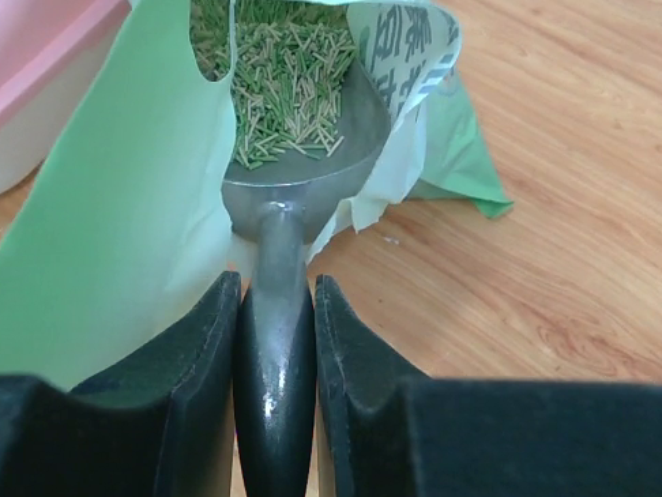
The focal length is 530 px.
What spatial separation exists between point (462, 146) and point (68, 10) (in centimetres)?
23.7

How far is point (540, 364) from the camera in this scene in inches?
12.07

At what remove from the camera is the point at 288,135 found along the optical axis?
0.740 ft

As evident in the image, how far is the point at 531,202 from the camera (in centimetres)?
35.4

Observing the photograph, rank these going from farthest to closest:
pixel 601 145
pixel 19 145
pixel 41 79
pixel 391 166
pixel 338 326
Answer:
pixel 601 145
pixel 19 145
pixel 41 79
pixel 391 166
pixel 338 326

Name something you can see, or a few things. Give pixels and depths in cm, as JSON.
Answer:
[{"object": "scoop", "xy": [286, 203], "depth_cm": 17.0}, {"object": "clean litter", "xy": [279, 87], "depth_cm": 23.3}]

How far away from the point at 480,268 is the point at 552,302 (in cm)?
4.6

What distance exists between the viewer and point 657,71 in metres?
0.416

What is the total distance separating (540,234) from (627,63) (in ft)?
0.606

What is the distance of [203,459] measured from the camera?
8.4cm

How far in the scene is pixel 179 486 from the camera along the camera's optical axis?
66mm

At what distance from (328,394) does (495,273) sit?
0.261 meters

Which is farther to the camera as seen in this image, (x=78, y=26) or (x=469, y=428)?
(x=78, y=26)

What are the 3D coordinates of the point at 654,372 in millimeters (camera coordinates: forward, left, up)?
(310, -182, -69)

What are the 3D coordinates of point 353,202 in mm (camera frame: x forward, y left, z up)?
(185, -8, 16)

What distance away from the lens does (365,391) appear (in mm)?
72

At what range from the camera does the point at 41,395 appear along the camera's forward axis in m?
0.037

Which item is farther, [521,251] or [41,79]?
[521,251]
